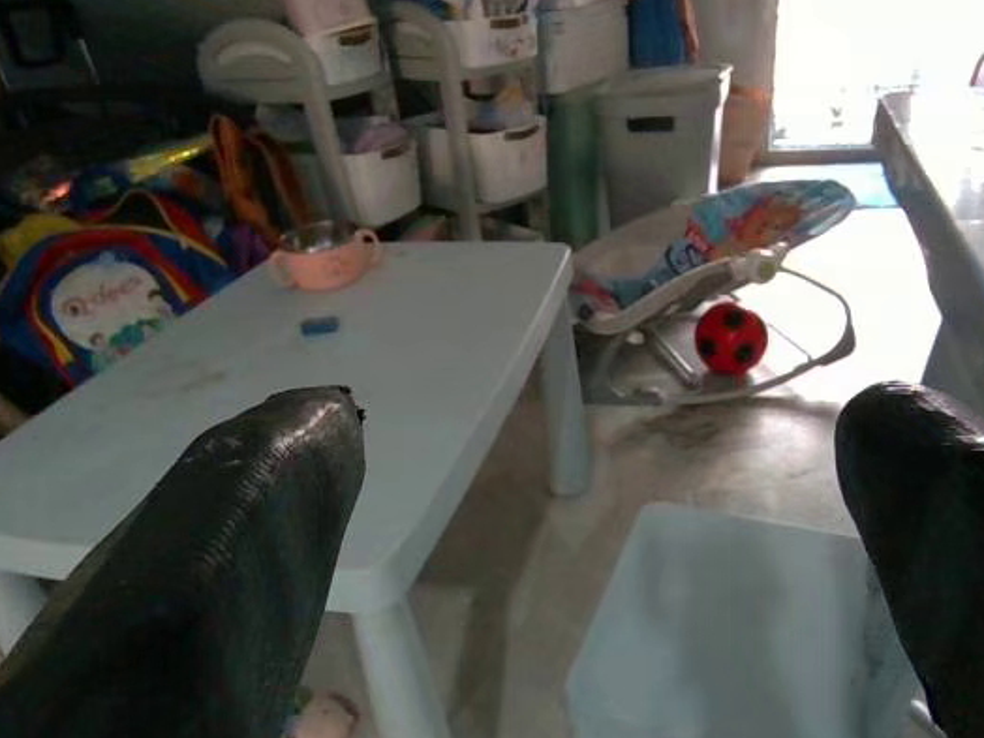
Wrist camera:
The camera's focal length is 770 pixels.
Suppose a lens blur is added that grows stronger with distance from the camera. Which of the small pale stool near (x=738, y=656) or the baby bouncer near (x=720, y=273) would be more blurred?
The baby bouncer
If two balls were rolled at equal speed straight from the camera, one to the baby bouncer near (x=720, y=273) and one to the small pale stool near (x=738, y=656), which object would be hit first, the baby bouncer near (x=720, y=273) or the small pale stool near (x=738, y=656)?
The small pale stool
If someone viewed this photo upside down, would the small pale stool near (x=738, y=656) look lower than the red ball near (x=733, y=337) to them?
No
